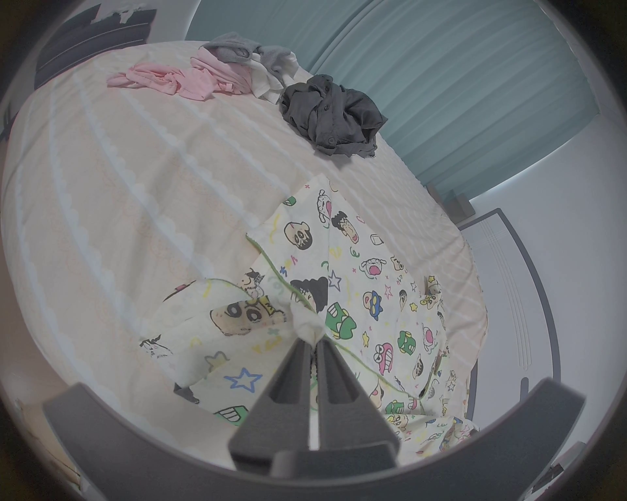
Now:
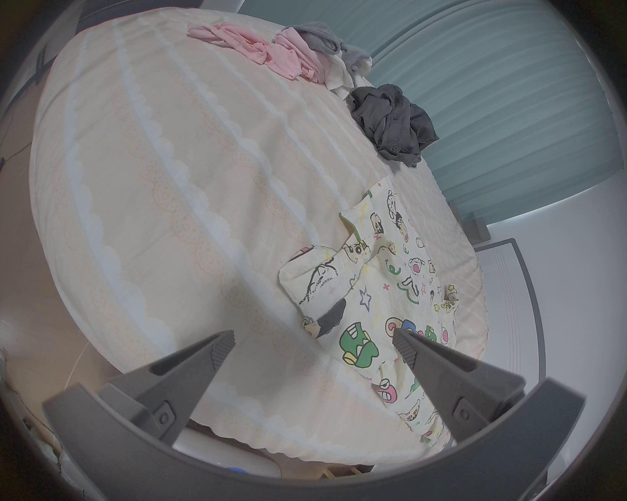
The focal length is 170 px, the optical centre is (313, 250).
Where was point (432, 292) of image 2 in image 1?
[402, 291]
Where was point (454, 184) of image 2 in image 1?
[430, 164]
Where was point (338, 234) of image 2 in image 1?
[243, 258]
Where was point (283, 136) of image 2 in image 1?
[178, 166]
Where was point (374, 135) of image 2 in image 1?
[308, 132]
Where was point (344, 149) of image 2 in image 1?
[261, 158]
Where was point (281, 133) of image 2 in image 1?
[176, 164]
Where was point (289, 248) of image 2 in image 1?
[174, 288]
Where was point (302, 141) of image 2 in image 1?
[202, 165]
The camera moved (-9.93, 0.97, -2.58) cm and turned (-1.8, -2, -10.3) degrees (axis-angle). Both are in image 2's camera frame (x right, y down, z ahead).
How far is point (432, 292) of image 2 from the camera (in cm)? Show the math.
Match in image 1: (402, 291)
Lens distortion: too large to triangulate
Depth by eye: about 33.5 cm
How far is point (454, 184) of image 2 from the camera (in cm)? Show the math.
Match in image 1: (430, 164)
Lens distortion: too large to triangulate
Depth by eye: about 114.7 cm
